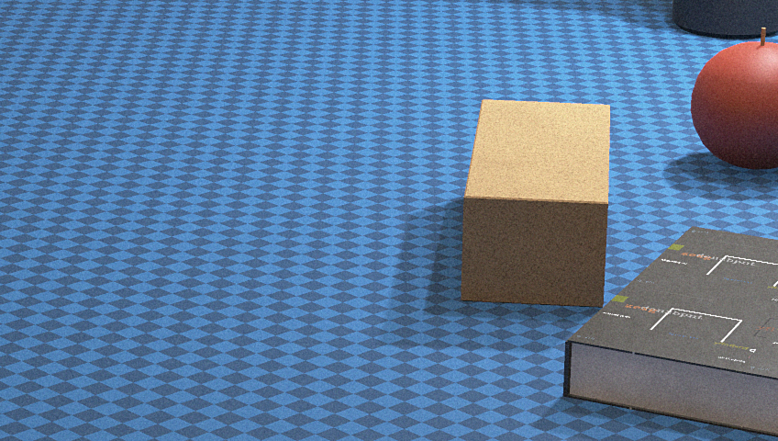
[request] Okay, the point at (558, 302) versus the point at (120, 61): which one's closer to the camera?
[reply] The point at (558, 302).
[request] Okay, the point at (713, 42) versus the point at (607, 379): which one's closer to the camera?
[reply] The point at (607, 379).
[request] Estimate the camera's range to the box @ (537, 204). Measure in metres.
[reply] 1.30 metres.
